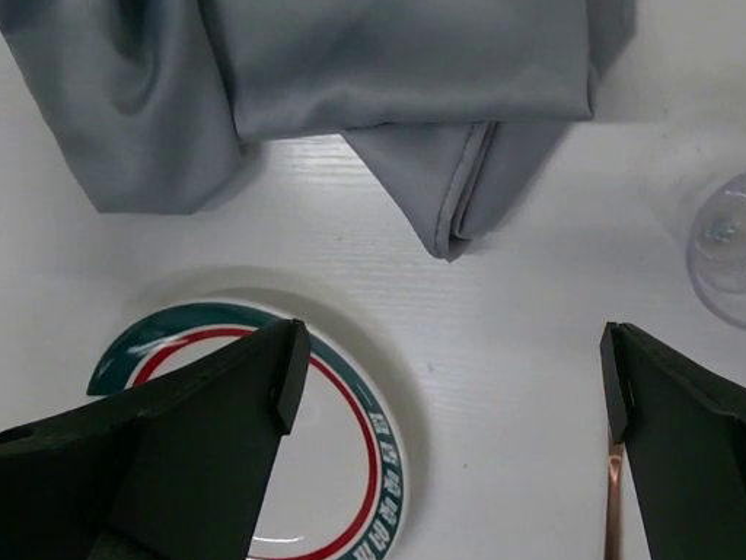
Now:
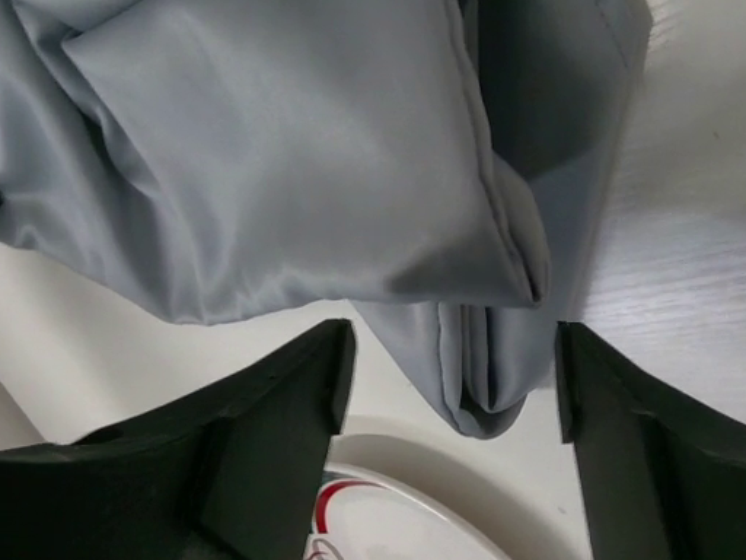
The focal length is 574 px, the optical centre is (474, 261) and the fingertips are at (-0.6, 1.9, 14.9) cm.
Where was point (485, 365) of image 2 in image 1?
[466, 202]
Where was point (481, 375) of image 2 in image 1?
[461, 208]
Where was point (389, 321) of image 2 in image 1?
[399, 150]
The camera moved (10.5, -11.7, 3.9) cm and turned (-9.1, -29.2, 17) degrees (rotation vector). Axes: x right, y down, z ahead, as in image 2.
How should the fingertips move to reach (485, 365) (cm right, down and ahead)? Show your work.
In image 1: (466, 202)
Lens distortion: small
Corrected for the turn = (466, 202) rotated by (9.1, 29.2, -17) degrees = (748, 50)
Parallax in y = 50 − 365 = -315 px
Pixels from centre = 50 − 261 = -211 px
Depth = (focal length × move down − pixels from centre × move ahead) ÷ parallax = (574 × (-11.7) − (-211) × 3.9) ÷ (-315) = (-6715.8 − (-822.9)) ÷ (-315) = -5892.9 ÷ (-315) = 18.7 cm
Right of the camera = (x − centre x) × depth ÷ focal length = (485 − 474) × 18.7 ÷ 574 = 0.4 cm
Down from the camera = (y − centre y) × depth ÷ focal length = (365 − 261) × 18.7 ÷ 574 = 3.4 cm
From the fingertips = (right, down, depth) − fingertips = (0.4, 3.4, 18.7) − (-0.6, 1.9, 14.9) = (1.0, 1.5, 3.8) cm
Is that point where the fingertips would close? no
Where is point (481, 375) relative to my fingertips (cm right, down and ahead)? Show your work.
In image 1: (461, 208)
Lens distortion: small
Corrected for the turn = (461, 208) rotated by (9.1, 29.2, -17) degrees = (744, 59)
Parallax in y = 59 − 375 = -316 px
Pixels from centre = 59 − 261 = -202 px
Depth = (focal length × move down − pixels from centre × move ahead) ÷ parallax = (574 × (-11.7) − (-202) × 3.9) ÷ (-316) = (-6715.8 − (-787.8)) ÷ (-316) = -5928 ÷ (-316) = 18.8 cm
Right of the camera = (x − centre x) × depth ÷ focal length = (481 − 474) × 18.8 ÷ 574 = 0.2 cm
Down from the camera = (y − centre y) × depth ÷ focal length = (375 − 261) × 18.8 ÷ 574 = 3.7 cm
From the fingertips = (right, down, depth) − fingertips = (0.2, 3.7, 18.8) − (-0.6, 1.9, 14.9) = (0.8, 1.8, 3.9) cm
Is that point where the fingertips would close? no
